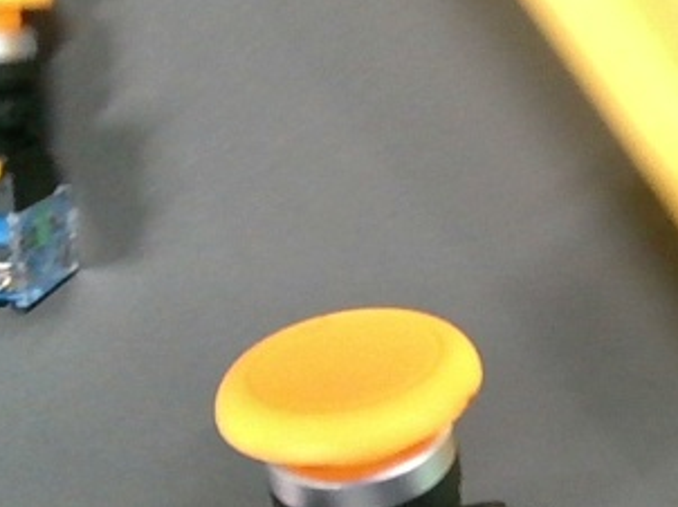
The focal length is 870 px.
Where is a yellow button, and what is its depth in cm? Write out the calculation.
Position in the image: (353, 386)
Edge pixels: (217, 400), (480, 376)
Size in pixels = sqrt((480 - 217)^2 + (400 - 376)^2) = 264 px
Actual size: about 4.0 cm
Depth = focal length * actual size / size in pixels = 870 * 4.0 / 264 = 13.2 cm
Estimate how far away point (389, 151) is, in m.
0.23
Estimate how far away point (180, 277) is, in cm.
24.0
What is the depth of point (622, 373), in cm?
25.4
